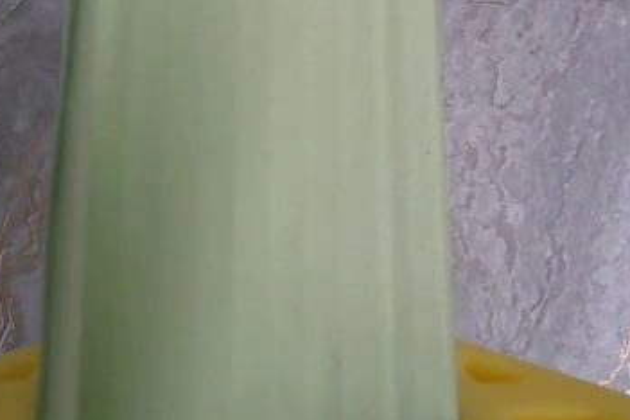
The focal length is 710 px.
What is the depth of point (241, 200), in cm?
6.6
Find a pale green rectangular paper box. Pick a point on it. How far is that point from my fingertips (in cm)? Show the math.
Where the fingertips would meet: pixel (250, 377), depth: about 9.3 cm
Pale green rectangular paper box: pixel (250, 379), depth: about 6.2 cm
Forward = object depth - fingertip depth = 6.2 - 9.3 = -3.1 cm
Right of the fingertips: about 0.0 cm
Down from the fingertips: about -1.1 cm
Total distance = sqrt(forward^2 + right^2 + down^2) = sqrt((-3.1)^2 + 0.0^2 + (-1.1)^2) = 3.3 cm
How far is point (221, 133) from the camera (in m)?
0.07
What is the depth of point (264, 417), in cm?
6.2
